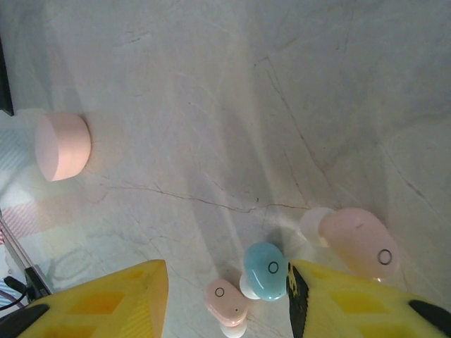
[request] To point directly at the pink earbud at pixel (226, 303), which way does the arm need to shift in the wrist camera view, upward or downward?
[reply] Shift down, then it points at the pink earbud at pixel (226, 303).
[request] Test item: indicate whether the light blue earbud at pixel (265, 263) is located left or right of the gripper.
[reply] I'm going with right.
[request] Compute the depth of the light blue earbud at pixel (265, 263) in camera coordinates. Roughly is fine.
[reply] I'd estimate 10 centimetres.
